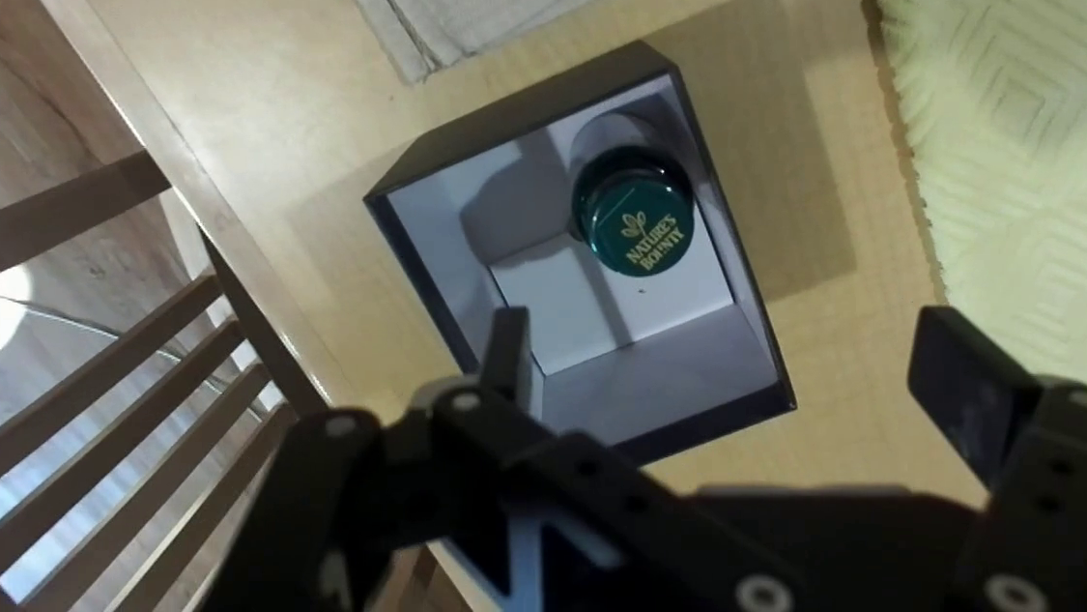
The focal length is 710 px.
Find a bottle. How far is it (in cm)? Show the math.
Position in the image: (633, 202)
Edge pixels: (572, 195), (692, 195)
Size in pixels = 692 - 572 = 120 px
Actual size: about 4.7 cm
Distance from the camera = focal length * actual size / size in pixels = 710 * 4.7 / 120 = 27.8 cm
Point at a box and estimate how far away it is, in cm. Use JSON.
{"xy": [659, 368], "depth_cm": 36.6}
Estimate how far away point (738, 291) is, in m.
0.374
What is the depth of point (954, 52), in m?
0.341
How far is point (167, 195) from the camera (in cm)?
56.6
